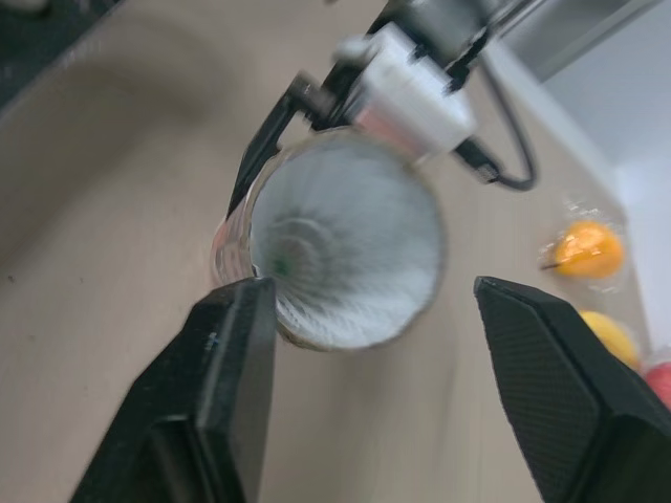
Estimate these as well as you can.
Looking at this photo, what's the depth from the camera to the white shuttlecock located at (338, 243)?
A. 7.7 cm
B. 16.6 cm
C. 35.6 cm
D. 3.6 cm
B
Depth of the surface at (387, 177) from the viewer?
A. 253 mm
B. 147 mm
B
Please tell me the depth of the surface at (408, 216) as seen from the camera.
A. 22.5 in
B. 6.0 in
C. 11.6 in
B
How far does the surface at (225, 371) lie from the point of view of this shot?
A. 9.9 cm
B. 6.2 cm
B
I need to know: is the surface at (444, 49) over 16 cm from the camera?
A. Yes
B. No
A
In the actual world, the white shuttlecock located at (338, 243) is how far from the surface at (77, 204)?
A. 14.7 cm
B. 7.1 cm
A
